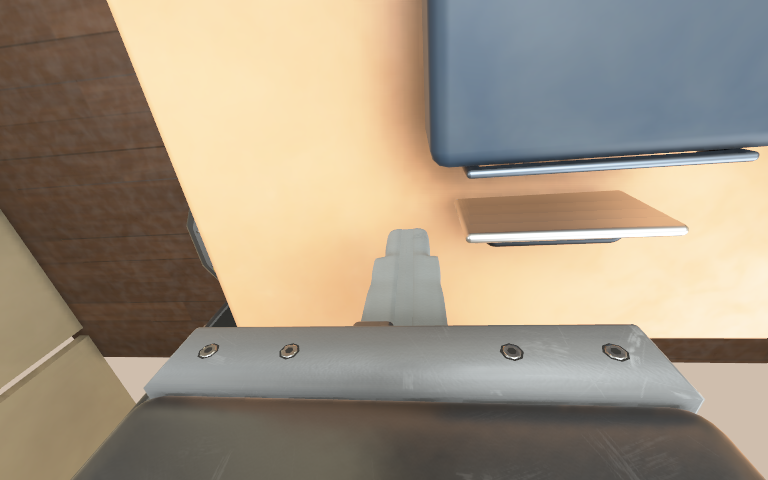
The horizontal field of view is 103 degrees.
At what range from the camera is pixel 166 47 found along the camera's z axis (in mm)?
200

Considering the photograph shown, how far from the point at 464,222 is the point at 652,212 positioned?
0.318 feet

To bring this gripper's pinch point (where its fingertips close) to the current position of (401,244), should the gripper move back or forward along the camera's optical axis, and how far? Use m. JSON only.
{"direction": "back", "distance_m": 0.020}

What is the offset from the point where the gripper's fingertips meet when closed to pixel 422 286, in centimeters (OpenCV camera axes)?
(0.1, 1.4, -5.2)

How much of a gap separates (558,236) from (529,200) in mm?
45

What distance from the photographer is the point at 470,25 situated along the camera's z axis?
10.6cm

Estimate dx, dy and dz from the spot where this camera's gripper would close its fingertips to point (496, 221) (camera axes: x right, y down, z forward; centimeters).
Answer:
(4.9, -1.3, 0.5)

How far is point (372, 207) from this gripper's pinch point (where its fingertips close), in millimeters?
82

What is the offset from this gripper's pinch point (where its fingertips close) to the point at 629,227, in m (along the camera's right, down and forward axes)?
(0.107, -0.009, -0.014)

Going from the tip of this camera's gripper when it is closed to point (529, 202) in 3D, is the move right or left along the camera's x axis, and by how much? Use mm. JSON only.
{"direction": "right", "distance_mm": 77}

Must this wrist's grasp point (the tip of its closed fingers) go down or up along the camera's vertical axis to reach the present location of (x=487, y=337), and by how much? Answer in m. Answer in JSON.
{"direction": "down", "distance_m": 0.020}

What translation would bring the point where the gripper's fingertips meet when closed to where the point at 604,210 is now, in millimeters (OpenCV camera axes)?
(108, -19, 5)

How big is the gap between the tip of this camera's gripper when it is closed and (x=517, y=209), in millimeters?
71

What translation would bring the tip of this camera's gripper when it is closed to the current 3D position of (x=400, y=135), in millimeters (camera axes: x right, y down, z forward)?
(-2, -75, 48)

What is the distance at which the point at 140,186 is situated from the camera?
112.3 centimetres

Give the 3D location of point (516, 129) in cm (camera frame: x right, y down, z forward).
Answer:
(5.2, -4.3, 12.0)

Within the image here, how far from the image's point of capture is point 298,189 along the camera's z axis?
0.775 feet

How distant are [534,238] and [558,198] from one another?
5.5cm

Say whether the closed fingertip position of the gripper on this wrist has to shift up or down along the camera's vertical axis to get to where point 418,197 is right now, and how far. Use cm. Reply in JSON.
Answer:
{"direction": "up", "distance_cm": 3.5}

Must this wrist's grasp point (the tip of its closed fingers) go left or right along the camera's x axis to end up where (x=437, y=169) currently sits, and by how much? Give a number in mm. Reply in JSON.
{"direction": "right", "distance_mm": 25}
